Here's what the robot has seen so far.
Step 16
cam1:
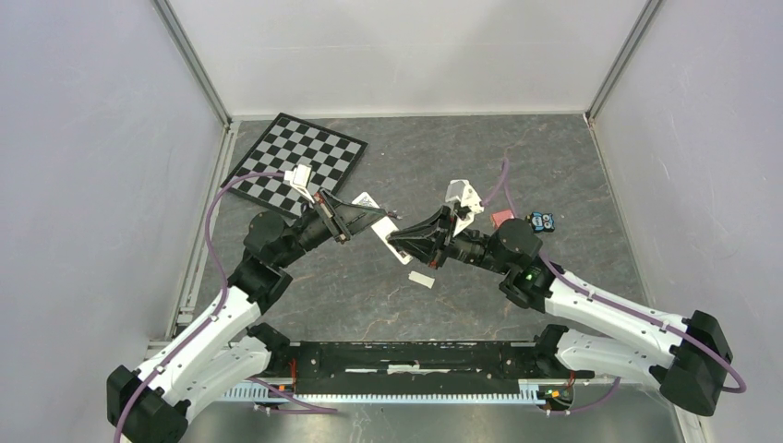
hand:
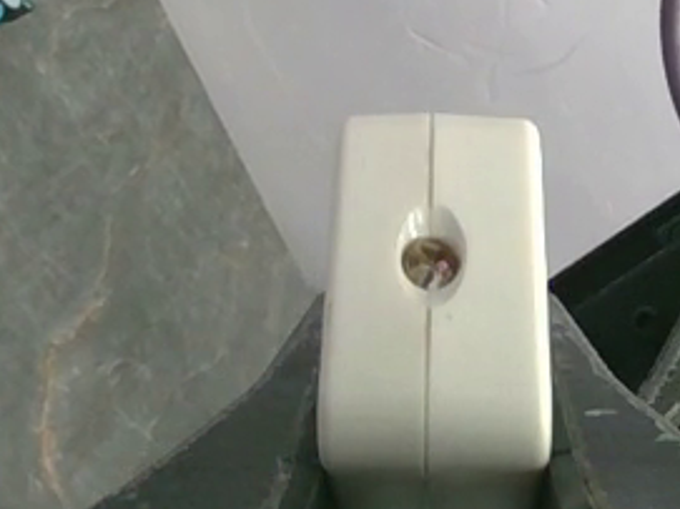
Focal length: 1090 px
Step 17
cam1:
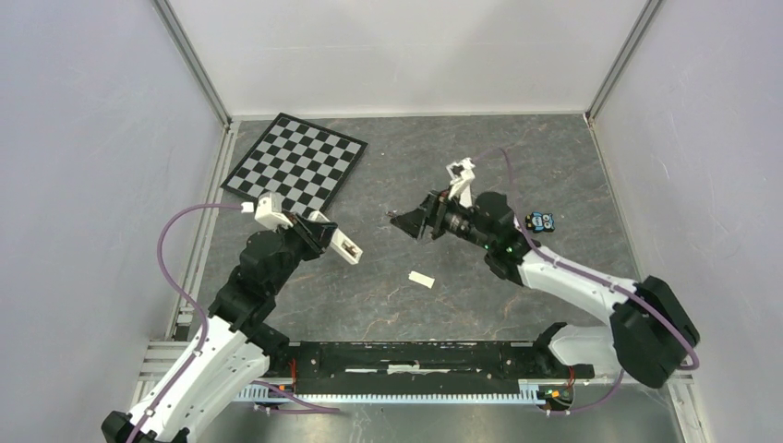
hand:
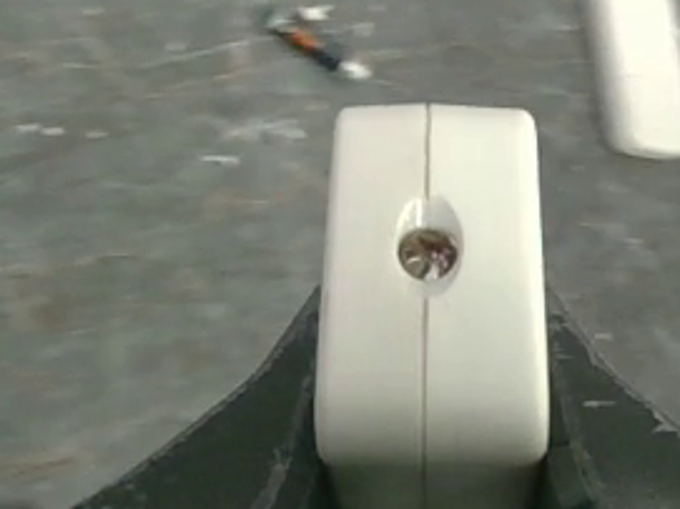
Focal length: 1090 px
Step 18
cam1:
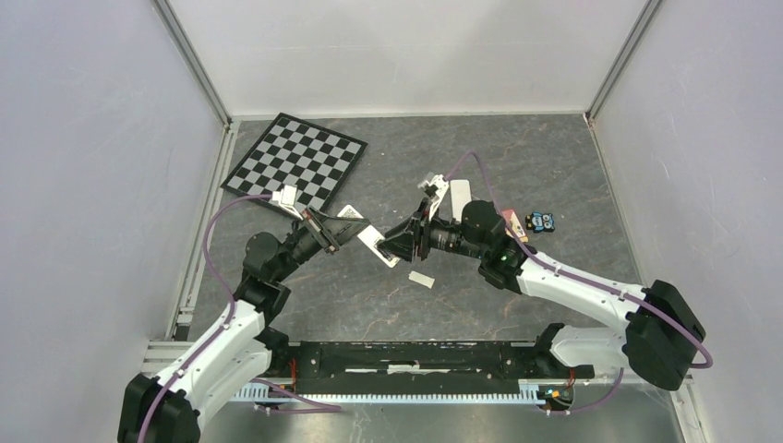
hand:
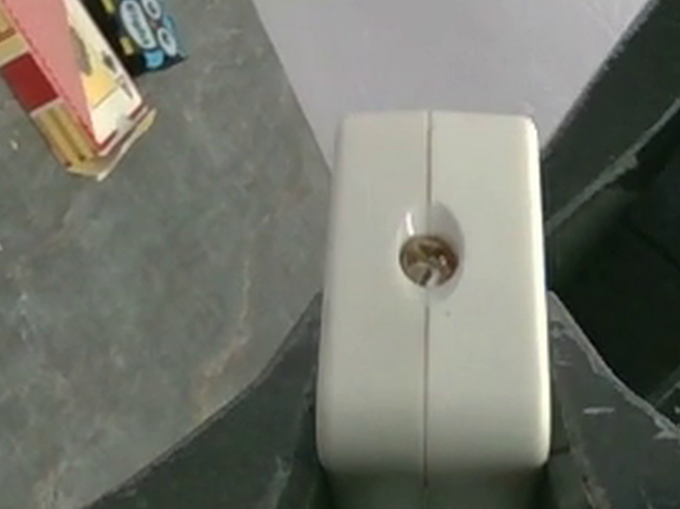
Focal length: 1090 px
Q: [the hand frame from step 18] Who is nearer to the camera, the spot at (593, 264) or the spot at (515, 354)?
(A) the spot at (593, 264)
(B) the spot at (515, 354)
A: (B) the spot at (515, 354)
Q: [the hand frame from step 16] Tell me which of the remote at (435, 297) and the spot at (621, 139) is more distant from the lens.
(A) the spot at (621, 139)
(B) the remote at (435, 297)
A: (A) the spot at (621, 139)
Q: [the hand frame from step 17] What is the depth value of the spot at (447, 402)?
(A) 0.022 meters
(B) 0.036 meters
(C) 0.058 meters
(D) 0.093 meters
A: (D) 0.093 meters
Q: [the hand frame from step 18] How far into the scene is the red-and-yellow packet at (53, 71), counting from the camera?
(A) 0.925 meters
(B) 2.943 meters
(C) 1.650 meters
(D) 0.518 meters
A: (D) 0.518 meters
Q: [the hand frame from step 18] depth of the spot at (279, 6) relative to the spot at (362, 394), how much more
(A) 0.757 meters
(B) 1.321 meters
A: (A) 0.757 meters
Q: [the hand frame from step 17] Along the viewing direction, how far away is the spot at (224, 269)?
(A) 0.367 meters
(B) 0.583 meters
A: (A) 0.367 meters
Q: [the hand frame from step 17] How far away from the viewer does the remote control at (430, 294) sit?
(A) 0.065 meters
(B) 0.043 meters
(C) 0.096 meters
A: (C) 0.096 meters
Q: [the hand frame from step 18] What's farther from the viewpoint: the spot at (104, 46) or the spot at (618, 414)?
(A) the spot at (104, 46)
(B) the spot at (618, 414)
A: (A) the spot at (104, 46)
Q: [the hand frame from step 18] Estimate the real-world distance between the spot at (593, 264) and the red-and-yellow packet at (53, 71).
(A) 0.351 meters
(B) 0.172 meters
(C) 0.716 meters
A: (A) 0.351 meters
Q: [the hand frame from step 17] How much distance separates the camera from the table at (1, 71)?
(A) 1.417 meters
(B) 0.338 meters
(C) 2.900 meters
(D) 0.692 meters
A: (B) 0.338 meters
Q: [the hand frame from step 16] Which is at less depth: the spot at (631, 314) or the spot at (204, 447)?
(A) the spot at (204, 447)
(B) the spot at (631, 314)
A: (A) the spot at (204, 447)
